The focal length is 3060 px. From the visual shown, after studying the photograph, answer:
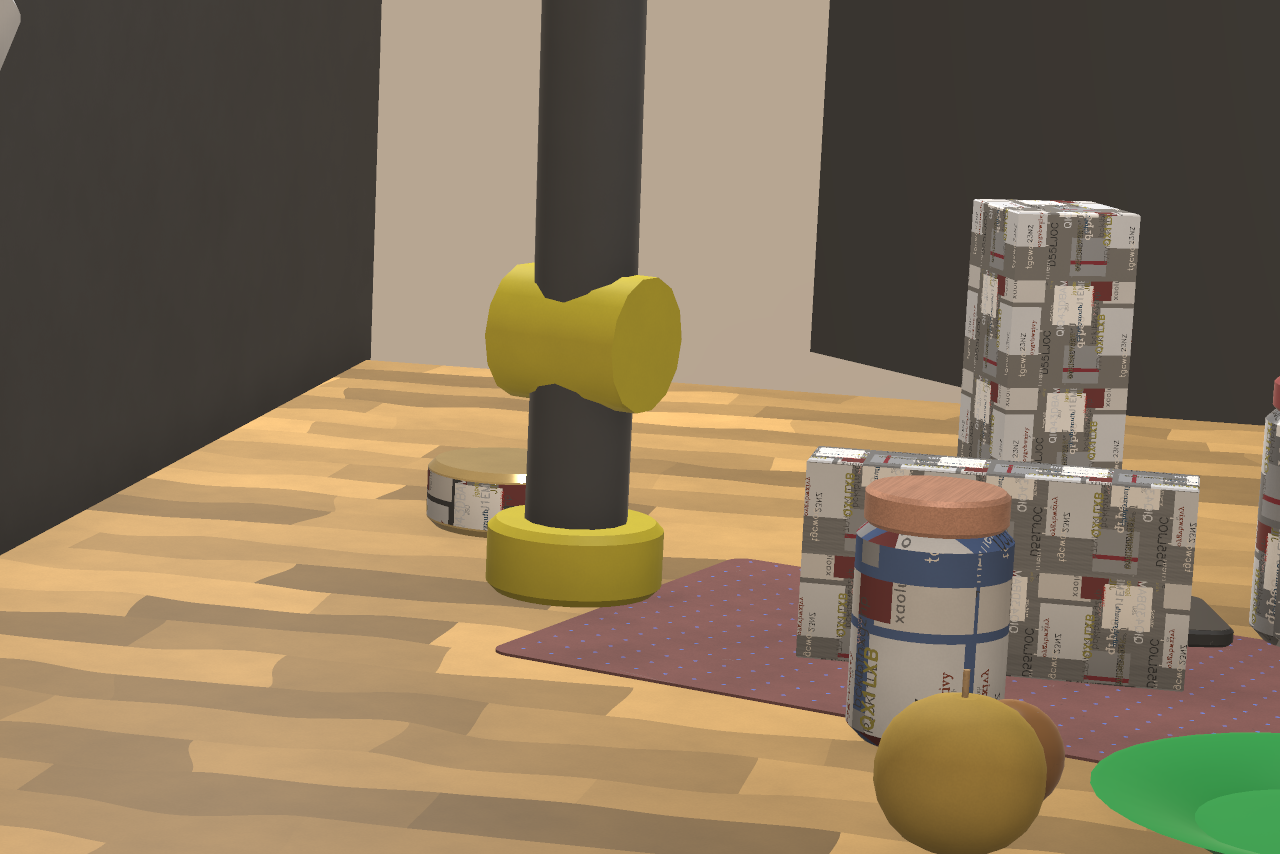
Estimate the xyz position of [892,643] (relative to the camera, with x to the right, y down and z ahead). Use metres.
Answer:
(0.101, 0.087, 1.228)

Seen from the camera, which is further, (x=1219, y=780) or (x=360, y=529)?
(x=360, y=529)

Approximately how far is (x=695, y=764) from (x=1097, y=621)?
236mm

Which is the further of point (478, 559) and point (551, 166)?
point (478, 559)

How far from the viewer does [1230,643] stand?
144.4 centimetres

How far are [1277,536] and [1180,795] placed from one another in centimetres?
29.7

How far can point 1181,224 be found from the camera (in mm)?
6133

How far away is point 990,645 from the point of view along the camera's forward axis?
1232 mm

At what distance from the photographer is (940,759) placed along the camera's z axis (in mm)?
1084

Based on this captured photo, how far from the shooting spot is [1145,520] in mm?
1346

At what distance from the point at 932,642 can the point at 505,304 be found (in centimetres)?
33.6

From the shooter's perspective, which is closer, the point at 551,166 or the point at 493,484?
the point at 551,166

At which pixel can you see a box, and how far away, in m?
(1048, 332), 1.617 m

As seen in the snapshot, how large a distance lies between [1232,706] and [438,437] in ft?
2.276

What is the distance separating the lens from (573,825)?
44.33 inches

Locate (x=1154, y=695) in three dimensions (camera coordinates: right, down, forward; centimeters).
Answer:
(22.6, 11.8, 134.8)

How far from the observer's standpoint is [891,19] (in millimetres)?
6825

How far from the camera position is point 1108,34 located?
20.568 ft
